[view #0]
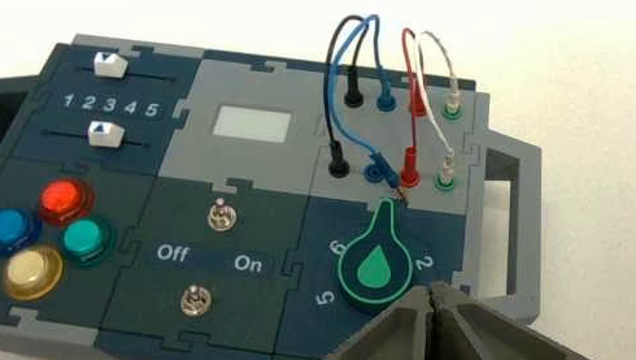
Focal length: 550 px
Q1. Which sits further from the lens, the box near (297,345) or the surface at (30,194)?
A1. The surface at (30,194)

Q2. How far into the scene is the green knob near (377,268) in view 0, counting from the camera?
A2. About 29.5 cm

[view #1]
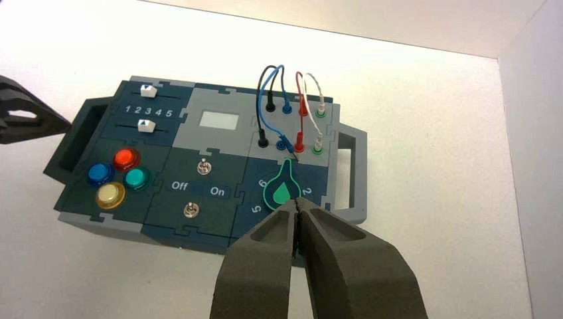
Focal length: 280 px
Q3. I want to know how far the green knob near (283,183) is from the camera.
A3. About 30.5 cm

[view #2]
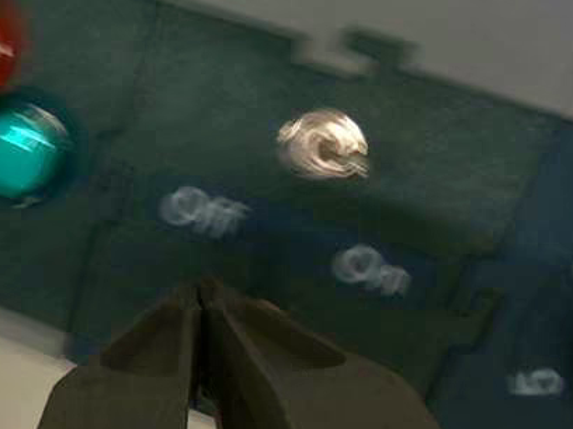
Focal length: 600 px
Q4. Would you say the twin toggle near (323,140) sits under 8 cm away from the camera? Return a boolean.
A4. False

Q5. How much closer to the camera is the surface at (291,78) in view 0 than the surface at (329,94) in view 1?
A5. 10.4 cm

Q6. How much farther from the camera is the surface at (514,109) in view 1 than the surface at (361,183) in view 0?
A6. 11.0 cm

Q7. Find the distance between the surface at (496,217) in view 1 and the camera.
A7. About 40.0 cm

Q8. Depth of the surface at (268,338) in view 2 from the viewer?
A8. About 10.3 cm

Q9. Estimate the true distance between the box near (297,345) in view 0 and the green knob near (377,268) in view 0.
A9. About 6.1 cm

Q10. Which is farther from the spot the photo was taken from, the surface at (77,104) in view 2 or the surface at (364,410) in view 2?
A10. The surface at (77,104) in view 2

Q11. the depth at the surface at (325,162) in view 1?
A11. About 33.9 cm

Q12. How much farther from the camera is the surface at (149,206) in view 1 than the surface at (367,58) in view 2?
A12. 17.0 cm

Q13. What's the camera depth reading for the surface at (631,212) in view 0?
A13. About 41.3 cm

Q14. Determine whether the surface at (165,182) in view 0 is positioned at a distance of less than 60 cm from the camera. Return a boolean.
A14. True

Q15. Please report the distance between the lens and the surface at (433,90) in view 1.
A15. About 50.6 cm

